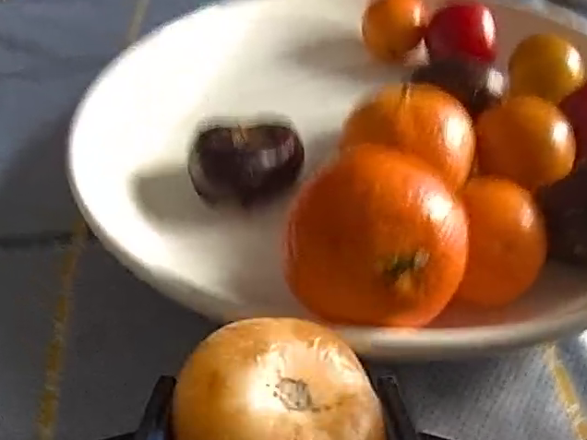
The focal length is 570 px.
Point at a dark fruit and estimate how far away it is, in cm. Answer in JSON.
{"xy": [238, 163], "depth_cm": 19.7}
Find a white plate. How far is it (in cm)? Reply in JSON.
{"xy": [280, 52], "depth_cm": 29.1}
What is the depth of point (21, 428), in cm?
16.0
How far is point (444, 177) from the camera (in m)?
0.172
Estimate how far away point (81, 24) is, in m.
0.388
